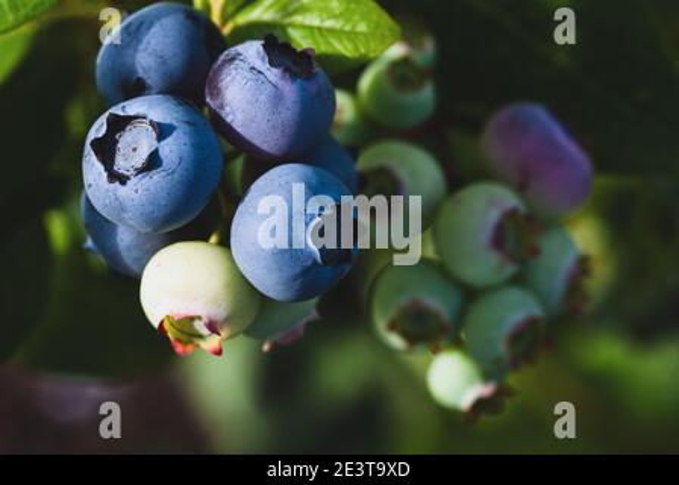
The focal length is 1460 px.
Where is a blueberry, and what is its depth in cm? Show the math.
Pixel: (152, 164)
Edge pixels: (88, 194), (214, 134)
Span in the image = √((214 - 88)² + (194 - 134)²) = 140 px
Real span ≈ 1.4 cm
Distance from the camera = focal length · real span / span in the image = 1460 · 1.4 / 140 = 14.6 cm
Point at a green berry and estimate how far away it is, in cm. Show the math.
Pixel: (197, 296)
Edge pixels: (149, 262), (244, 328)
Span in the image = √((244 - 149)² + (328 - 262)²) = 116 px
Real span ≈ 1.2 cm
Distance from the camera = focal length · real span / span in the image = 1460 · 1.2 / 116 = 15.1 cm
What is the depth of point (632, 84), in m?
0.20
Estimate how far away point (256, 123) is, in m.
0.15
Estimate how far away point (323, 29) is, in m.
0.17
